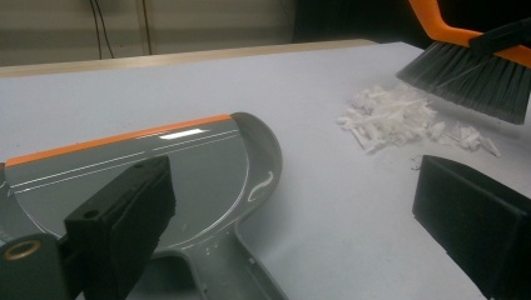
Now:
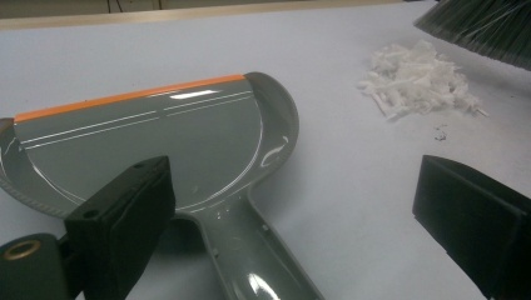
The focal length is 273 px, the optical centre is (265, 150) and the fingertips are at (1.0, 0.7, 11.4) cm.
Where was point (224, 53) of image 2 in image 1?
[212, 94]
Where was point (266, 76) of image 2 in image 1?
[250, 116]
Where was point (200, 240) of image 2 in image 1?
[189, 276]
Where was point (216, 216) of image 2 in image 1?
[205, 252]
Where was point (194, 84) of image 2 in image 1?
[183, 124]
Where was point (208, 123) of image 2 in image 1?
[196, 161]
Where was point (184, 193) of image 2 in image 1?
[174, 231]
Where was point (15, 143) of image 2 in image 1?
[5, 187]
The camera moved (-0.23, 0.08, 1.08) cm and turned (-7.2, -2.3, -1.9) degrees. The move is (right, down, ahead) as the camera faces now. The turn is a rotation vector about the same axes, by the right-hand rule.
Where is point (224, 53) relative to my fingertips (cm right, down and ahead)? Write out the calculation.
In image 1: (212, 94)
Lens distortion: small
With the camera's turn undone = (212, 94) rotated by (7.2, 2.3, 1.9) degrees = (224, 56)
Parallax in y = 56 - 53 = 3 px, too small to triangulate
Estimated depth ≈ 30.3 cm
Right of the camera = (x - centre x) * depth / focal length = (224 - 265) * 30.3 / 273 = -4.6 cm
Down from the camera = (y - centre y) * depth / focal length = (53 - 150) * 30.3 / 273 = -10.8 cm
Offset = (right, down, depth) - fingertips = (-4.6, -10.8, 30.3) - (1.0, 0.7, 11.4) = (-5.6, -11.5, 18.9) cm
Would closing now pinch that exact spot? no
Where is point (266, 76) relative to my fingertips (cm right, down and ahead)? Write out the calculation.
In image 1: (250, 116)
Lens distortion: small
With the camera's turn undone = (250, 116) rotated by (7.2, 2.3, 1.9) degrees = (262, 80)
Parallax in x = 262 - 266 = -4 px, too small to triangulate
Estimated depth ≈ 23.1 cm
Right of the camera = (x - centre x) * depth / focal length = (266 - 265) * 23.1 / 273 = 0.1 cm
Down from the camera = (y - centre y) * depth / focal length = (76 - 150) * 23.1 / 273 = -6.3 cm
Offset = (right, down, depth) - fingertips = (0.1, -6.3, 23.1) - (1.0, 0.7, 11.4) = (-0.9, -7.0, 11.7) cm
Would closing now pinch that exact spot? no
